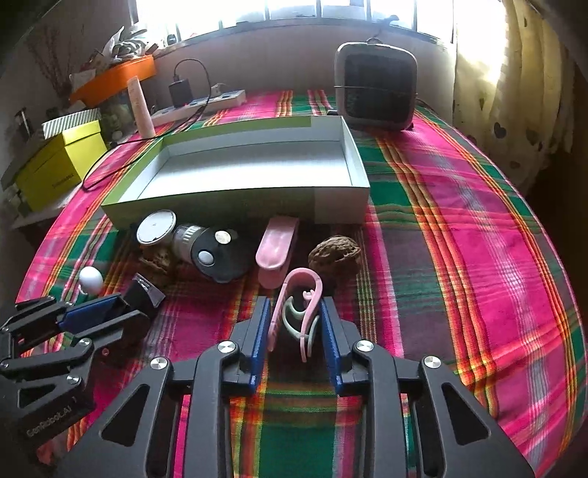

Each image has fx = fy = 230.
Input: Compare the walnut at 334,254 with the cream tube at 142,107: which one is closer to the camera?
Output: walnut
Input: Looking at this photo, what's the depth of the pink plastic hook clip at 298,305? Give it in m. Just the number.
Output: 0.120
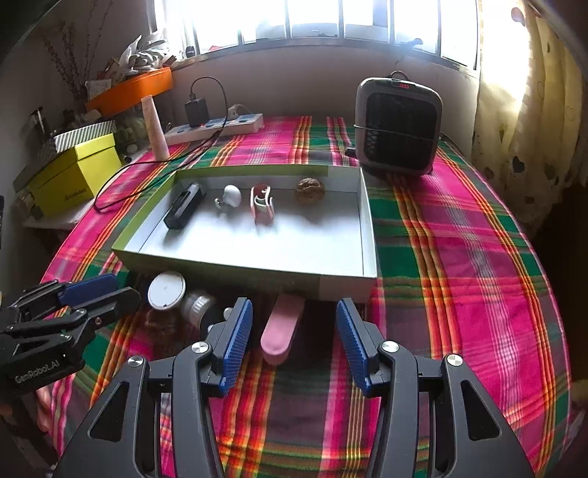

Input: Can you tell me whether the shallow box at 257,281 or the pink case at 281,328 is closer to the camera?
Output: pink case
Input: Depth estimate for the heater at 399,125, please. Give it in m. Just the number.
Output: 0.233
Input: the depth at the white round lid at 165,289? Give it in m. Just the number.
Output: 0.149
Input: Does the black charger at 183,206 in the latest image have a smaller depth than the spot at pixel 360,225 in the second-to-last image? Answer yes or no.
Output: no
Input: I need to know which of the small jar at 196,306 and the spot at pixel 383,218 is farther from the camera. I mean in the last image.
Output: spot at pixel 383,218
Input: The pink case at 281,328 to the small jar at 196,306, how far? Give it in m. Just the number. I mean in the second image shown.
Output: 0.062
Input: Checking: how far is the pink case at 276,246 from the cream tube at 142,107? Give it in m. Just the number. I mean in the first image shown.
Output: 0.439
